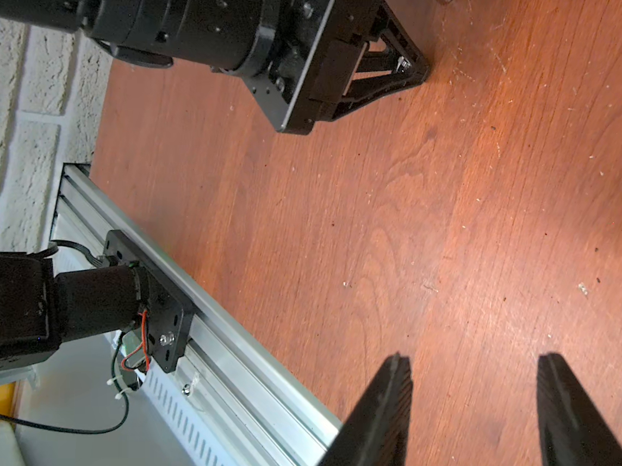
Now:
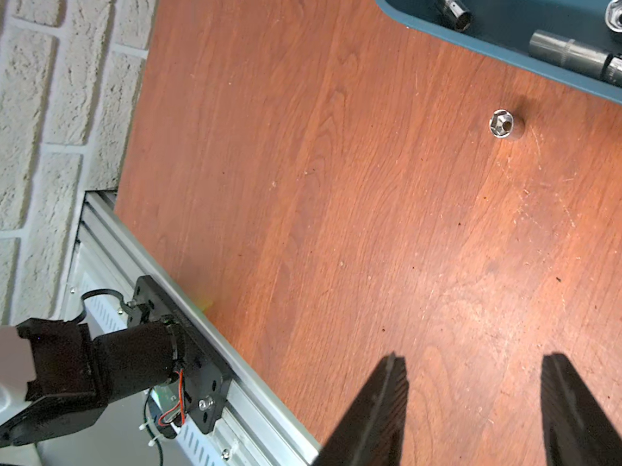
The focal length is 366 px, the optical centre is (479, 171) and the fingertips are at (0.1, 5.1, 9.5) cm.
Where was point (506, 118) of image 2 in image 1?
out of view
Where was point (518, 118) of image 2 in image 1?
out of view
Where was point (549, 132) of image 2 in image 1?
out of view
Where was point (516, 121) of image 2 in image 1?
out of view
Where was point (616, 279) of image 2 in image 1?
[547, 112]
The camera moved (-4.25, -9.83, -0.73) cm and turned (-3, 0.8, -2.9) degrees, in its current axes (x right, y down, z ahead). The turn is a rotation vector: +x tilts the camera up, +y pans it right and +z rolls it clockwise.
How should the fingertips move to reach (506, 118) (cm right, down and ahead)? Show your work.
In image 1: out of view, so can't triangulate
Estimated depth ~ 23.0 cm
Right of the camera = (x - centre x) * depth / focal length = (506 - 479) * 23.0 / 366 = 1.7 cm
Down from the camera = (y - centre y) * depth / focal length = (118 - 171) * 23.0 / 366 = -3.3 cm
From the fingertips = (right, down, depth) - fingertips = (1.7, -3.3, 23.0) - (0.1, 5.1, 9.5) = (1.6, -8.4, 13.5) cm
Between the fingers? no
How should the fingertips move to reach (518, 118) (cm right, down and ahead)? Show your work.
In image 1: out of view, so can't triangulate
Estimated depth ~ 23.5 cm
Right of the camera ~ 2.5 cm
Down from the camera ~ -3.2 cm
From the fingertips = (right, down, depth) - fingertips = (2.5, -3.2, 23.5) - (0.1, 5.1, 9.5) = (2.4, -8.3, 14.0) cm
Between the fingers? no
